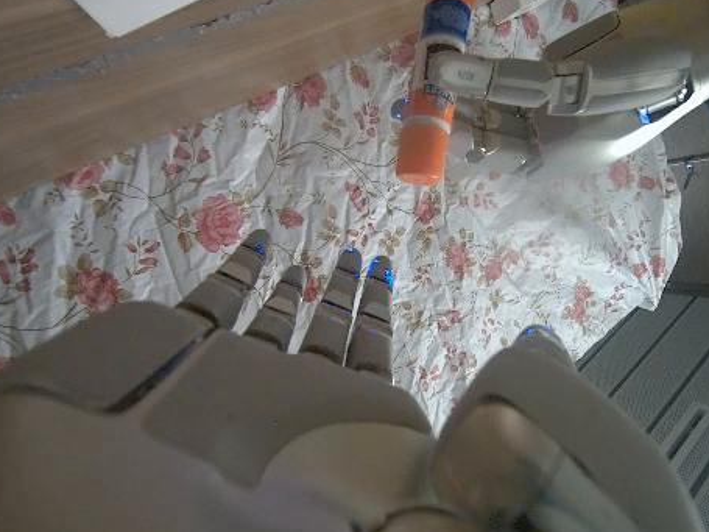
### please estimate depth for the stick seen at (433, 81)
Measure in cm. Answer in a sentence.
That's 18.3 centimeters.

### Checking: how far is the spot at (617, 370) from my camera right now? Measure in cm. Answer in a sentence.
It's 163.5 centimeters away.

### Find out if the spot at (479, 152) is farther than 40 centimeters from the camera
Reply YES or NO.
NO

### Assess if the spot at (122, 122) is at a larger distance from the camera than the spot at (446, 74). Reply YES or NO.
YES

